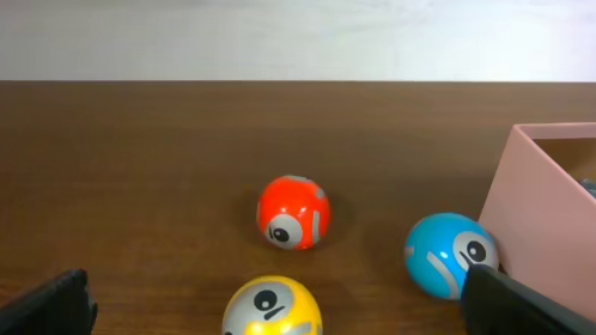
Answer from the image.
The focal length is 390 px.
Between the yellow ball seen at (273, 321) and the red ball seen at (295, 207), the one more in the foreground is the yellow ball.
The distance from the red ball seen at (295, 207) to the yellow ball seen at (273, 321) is 10.0 centimetres.
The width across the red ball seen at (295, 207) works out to 5.5 centimetres.
